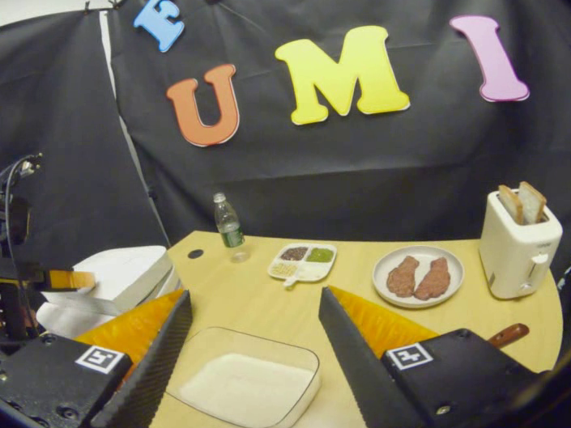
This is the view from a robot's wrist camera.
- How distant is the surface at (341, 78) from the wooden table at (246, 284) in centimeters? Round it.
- 69 cm
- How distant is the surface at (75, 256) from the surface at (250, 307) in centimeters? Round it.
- 108 cm
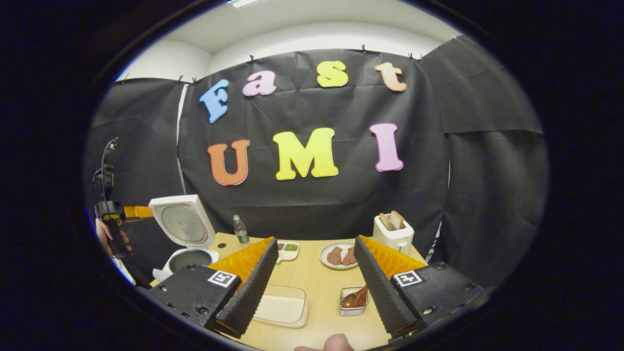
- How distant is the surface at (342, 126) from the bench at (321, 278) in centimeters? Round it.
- 85 cm
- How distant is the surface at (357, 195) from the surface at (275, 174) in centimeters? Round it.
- 48 cm
